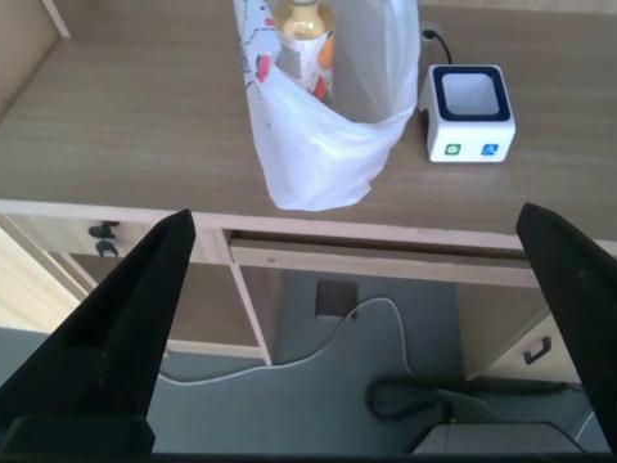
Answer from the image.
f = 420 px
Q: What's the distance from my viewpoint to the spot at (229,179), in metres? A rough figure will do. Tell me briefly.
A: Along the camera's viewing axis, the spot at (229,179) is 0.50 metres out.
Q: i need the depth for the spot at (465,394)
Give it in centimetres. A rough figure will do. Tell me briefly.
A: Relative to the camera, the spot at (465,394) sits at a depth of 101 centimetres.
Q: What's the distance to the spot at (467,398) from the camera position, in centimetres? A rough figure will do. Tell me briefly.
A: Seen from the camera, the spot at (467,398) lies at a depth of 100 centimetres.
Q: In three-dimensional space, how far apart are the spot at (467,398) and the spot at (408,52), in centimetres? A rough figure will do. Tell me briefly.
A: Going straight from the spot at (467,398) to the spot at (408,52) covers 86 centimetres.
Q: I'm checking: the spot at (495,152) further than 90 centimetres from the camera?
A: no
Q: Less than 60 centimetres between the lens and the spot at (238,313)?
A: no
